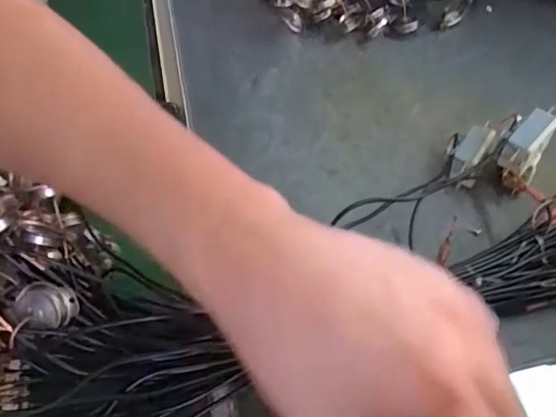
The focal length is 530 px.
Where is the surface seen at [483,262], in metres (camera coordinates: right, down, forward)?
(0.124, 0.033, 0.320)

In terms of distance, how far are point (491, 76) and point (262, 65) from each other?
0.211 metres

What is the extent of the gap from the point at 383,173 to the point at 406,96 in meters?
0.098

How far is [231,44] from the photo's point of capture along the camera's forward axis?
0.462m

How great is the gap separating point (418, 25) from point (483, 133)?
0.157 metres

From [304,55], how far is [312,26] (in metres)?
0.029

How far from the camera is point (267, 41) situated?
473mm

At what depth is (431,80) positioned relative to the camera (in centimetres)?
46.5

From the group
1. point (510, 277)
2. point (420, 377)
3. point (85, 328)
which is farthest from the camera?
point (510, 277)

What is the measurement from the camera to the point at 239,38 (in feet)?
1.522

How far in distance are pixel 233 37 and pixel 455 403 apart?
379 millimetres

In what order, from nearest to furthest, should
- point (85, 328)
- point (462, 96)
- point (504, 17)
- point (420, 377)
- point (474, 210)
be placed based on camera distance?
point (420, 377) → point (85, 328) → point (474, 210) → point (462, 96) → point (504, 17)

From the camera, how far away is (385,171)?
0.394m

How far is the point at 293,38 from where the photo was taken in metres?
0.489

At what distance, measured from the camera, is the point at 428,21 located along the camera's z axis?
1.641 feet

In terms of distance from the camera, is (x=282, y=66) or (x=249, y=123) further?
(x=282, y=66)

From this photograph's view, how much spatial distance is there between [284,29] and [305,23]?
2.1 centimetres

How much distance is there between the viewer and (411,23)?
492 millimetres

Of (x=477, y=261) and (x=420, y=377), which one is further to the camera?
(x=477, y=261)

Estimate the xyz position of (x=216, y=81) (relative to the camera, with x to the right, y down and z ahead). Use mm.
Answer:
(-54, -114, 469)

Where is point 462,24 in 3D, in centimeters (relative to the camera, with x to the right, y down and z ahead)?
(18.1, -18.0, 51.3)

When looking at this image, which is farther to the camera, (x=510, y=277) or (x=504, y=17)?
(x=504, y=17)

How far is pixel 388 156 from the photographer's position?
40.4 cm
